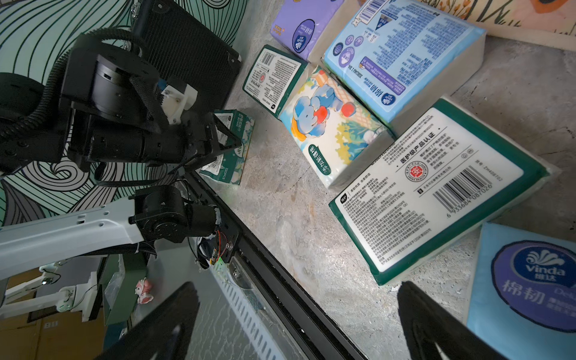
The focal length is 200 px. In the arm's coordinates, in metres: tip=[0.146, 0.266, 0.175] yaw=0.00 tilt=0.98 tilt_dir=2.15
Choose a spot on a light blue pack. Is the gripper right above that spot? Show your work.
Light blue pack: at (530, 281)
Where the gripper would land: (377, 271)
Offset right in the image ≈ 0.095 m
Offset up in the image ≈ 0.000 m
Image right, in the arm's axes = (cos(yaw), sin(yaw)) = (cos(0.00), sin(0.00)) = (1.000, 0.000)
Image up, in the arm's axes = (-sin(yaw), cos(yaw)) = (0.000, 1.000)
Move = offset right · image right + offset up · image up = 0.095 · (1.000, 0.000) + 0.000 · (0.000, 1.000) = (0.095, 0.000) m
New position = tip + move = (0.146, 0.266) + (0.095, 0.000) = (0.241, 0.266) m
Length of the move = √(0.095² + 0.000²) = 0.095 m
Lined up (within 0.02 m)? 0.095 ≥ 0.02, so no
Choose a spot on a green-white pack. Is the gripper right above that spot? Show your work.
Green-white pack: at (437, 192)
Where the gripper would land: (377, 271)
Offset right in the image ≈ 0.056 m
Offset up in the image ≈ 0.059 m
Image right, in the arm's axes = (cos(yaw), sin(yaw)) = (cos(0.00), sin(0.00)) = (1.000, 0.000)
Image up, in the arm's axes = (-sin(yaw), cos(yaw)) = (0.000, 1.000)
Move = offset right · image right + offset up · image up = 0.056 · (1.000, 0.000) + 0.059 · (0.000, 1.000) = (0.056, 0.059) m
New position = tip + move = (0.146, 0.266) + (0.056, 0.059) = (0.202, 0.325) m
Length of the move = √(0.056² + 0.059²) = 0.081 m
Lined up (within 0.02 m)? 0.081 ≥ 0.02, so no
